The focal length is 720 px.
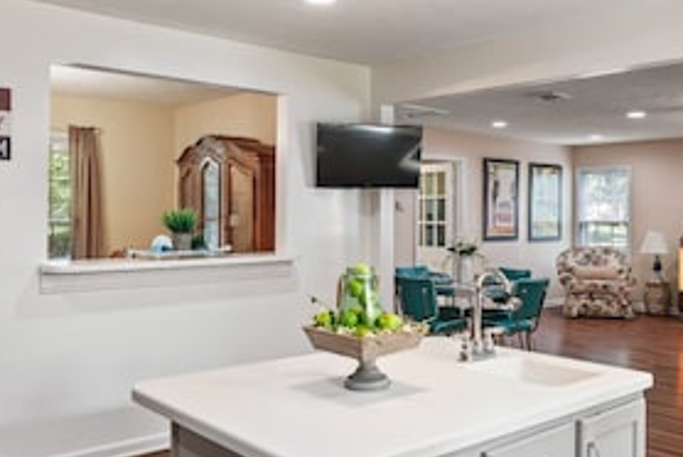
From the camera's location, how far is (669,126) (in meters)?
8.04

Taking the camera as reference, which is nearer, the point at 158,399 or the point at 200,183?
the point at 158,399

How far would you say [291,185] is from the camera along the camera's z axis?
464 centimetres

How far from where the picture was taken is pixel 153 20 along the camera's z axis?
3938mm

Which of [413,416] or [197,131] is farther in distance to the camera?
[197,131]

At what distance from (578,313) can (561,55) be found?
19.8ft

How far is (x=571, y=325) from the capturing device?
337 inches

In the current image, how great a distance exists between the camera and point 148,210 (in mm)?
7645

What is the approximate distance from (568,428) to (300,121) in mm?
3176

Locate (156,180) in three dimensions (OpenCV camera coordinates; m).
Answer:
(-1.93, -0.52, 7.69)

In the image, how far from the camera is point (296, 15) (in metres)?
3.76

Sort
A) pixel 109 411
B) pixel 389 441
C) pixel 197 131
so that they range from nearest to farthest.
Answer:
pixel 389 441, pixel 109 411, pixel 197 131

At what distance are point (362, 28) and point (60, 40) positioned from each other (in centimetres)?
157

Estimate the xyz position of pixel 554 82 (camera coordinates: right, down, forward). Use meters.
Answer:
(1.21, -0.83, 3.99)

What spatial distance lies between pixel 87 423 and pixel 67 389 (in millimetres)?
232

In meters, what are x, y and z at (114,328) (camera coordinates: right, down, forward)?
(-1.21, 0.53, 3.96)

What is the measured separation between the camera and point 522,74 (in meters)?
4.05

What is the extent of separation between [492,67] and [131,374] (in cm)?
270

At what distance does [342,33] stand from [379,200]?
133 cm

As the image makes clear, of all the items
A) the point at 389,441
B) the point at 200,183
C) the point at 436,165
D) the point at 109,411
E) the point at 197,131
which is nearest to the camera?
the point at 389,441

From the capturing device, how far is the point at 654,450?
4.03 meters

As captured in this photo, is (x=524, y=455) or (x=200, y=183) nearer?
(x=524, y=455)

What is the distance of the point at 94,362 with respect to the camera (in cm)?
390
